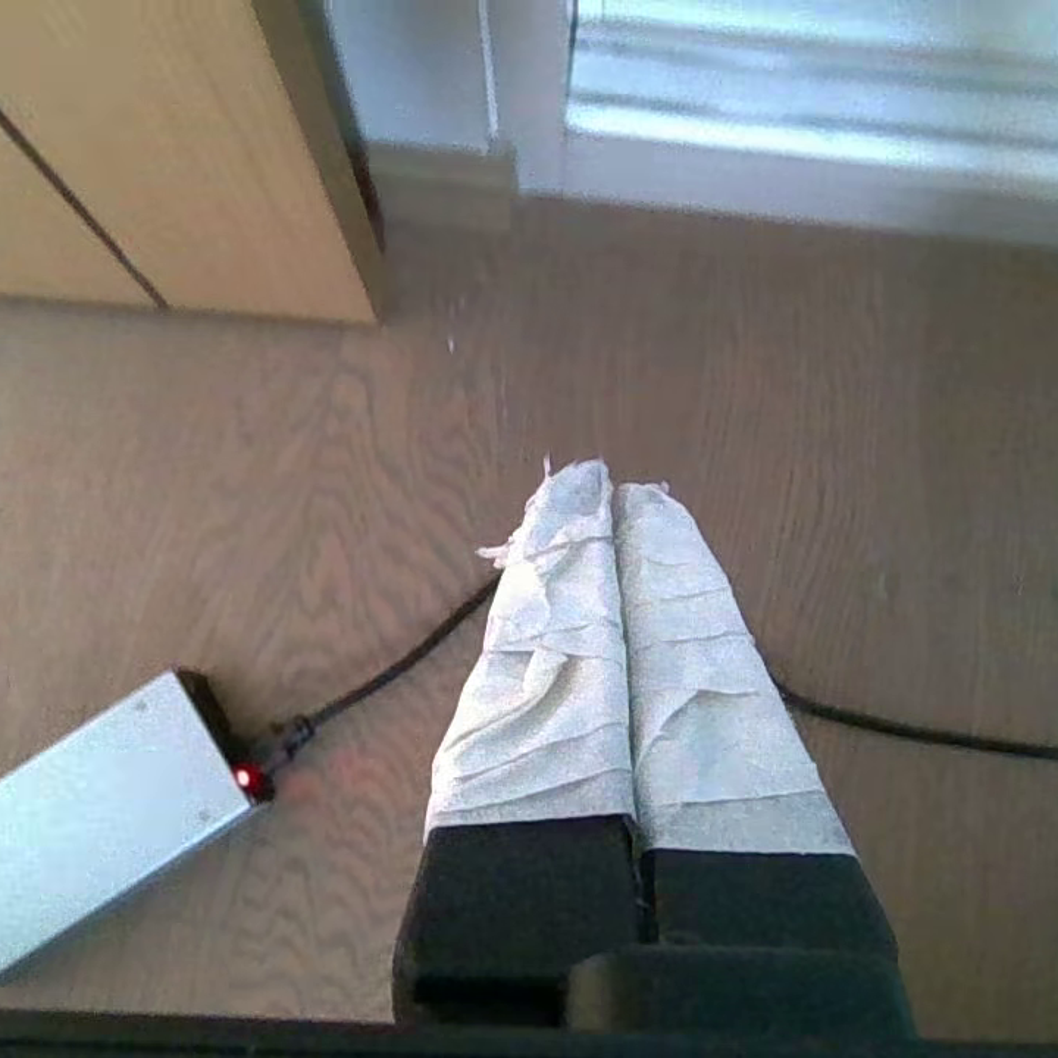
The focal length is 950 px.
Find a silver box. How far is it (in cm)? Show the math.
Position in the image: (128, 795)
Opposite edges: (17, 769), (104, 905)
Size in the image = √((104 − 17)² + (905 − 769)²) = 161 px
Real size ≈ 10.3 cm
Distance from the camera = focal length × real size / size in the image = 950 × 10.3 / 161 = 60.8 cm
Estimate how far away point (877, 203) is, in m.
0.704
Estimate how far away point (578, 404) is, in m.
0.702
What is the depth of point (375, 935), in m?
0.631
